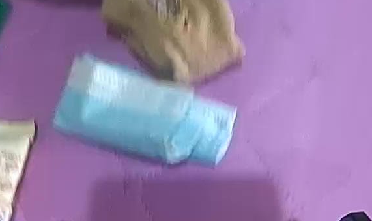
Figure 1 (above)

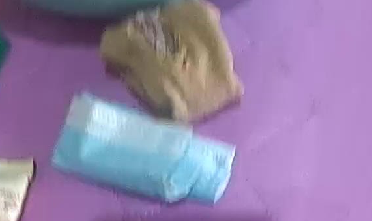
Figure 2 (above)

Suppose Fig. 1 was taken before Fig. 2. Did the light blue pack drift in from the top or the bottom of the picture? The top
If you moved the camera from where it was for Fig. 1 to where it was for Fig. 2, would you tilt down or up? Up
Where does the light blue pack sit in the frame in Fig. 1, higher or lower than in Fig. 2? Higher
